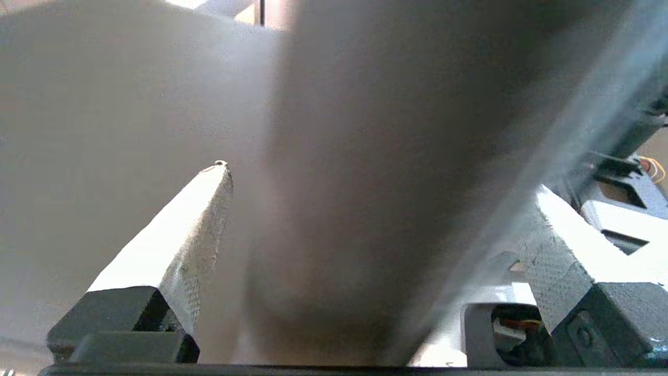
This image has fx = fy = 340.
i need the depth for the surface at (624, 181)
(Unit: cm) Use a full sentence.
Measured from the camera, the surface at (624, 181) is 46.0 cm away.

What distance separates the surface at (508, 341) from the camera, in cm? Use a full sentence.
The depth of the surface at (508, 341) is 52.2 cm.

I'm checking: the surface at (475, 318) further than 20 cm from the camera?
yep

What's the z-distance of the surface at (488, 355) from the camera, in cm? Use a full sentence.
Relative to the camera, the surface at (488, 355) sits at a depth of 48.3 cm.

